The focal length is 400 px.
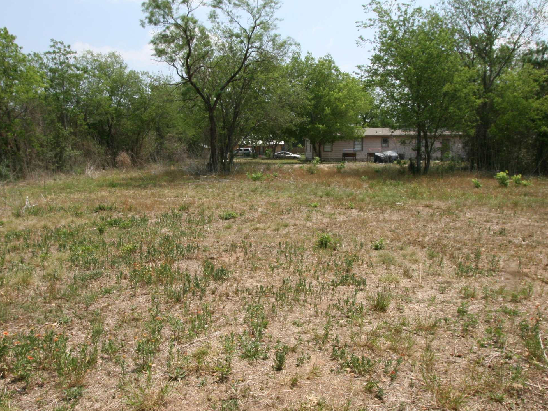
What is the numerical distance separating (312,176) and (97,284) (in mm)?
16887

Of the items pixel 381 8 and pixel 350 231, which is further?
pixel 381 8

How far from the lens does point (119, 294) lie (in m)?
5.12

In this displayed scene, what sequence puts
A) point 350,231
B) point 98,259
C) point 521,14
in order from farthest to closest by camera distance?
point 521,14
point 350,231
point 98,259

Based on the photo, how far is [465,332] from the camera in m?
4.11

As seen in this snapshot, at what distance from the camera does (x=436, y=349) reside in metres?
3.82

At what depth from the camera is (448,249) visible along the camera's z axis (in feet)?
23.6

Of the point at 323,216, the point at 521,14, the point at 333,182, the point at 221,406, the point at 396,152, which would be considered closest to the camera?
the point at 221,406

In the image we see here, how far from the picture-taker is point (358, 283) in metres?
5.44

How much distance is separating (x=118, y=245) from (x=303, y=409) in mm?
5303

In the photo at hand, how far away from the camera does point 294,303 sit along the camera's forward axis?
4847 mm

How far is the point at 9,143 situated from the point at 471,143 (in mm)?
26162

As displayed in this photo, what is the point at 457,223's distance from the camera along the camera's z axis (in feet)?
31.2

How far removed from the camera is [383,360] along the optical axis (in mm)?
3616

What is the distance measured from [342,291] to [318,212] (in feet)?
19.3

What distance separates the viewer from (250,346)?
3.78 m

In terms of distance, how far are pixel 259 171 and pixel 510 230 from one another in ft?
51.2

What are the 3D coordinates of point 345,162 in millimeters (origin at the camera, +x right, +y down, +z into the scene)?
(6183, -3688, 34332)

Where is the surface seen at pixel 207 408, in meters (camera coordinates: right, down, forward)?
(-0.50, 1.55, 2.97)

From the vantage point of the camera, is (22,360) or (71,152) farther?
(71,152)

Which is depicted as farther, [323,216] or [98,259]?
[323,216]

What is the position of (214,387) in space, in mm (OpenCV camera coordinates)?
(-487, 1504, 3227)

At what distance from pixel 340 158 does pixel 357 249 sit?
39.0 meters
